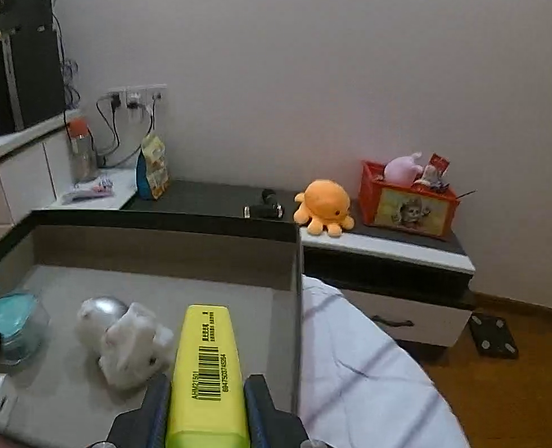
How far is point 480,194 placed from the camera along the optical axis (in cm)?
126.7

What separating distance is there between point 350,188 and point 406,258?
0.403 metres

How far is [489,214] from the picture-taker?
1.301m

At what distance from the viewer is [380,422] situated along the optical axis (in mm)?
197

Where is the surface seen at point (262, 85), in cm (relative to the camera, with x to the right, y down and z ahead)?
(-2.8, -49.1, 116.7)

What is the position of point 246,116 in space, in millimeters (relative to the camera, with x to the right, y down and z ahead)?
(-93, -390, 1220)

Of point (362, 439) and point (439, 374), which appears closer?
point (362, 439)

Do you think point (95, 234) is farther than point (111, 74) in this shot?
No

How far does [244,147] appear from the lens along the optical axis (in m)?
1.275

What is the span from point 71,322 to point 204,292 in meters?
0.119

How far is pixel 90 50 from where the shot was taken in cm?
110.1

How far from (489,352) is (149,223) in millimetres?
1455

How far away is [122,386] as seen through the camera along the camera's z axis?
0.190 meters

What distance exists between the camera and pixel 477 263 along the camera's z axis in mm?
1406

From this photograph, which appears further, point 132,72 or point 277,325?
point 132,72

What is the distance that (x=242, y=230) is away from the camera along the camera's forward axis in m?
0.309

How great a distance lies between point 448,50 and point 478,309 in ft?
3.698

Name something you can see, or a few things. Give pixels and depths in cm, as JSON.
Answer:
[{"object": "striped round table", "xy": [370, 391], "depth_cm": 21.9}, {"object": "yellow highlighter", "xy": [210, 403], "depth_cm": 9.5}, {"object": "white figurine", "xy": [128, 341], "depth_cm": 18.3}, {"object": "orange plush", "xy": [322, 208], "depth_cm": 104.7}]
